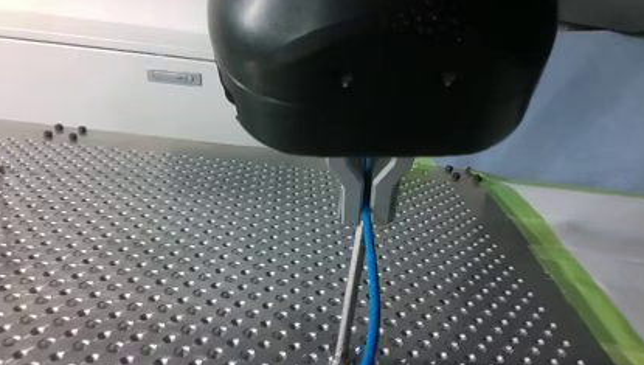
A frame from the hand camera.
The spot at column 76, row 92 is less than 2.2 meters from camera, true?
yes
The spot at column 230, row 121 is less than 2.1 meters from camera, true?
yes
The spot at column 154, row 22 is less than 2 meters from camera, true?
yes
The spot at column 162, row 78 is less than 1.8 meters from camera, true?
yes
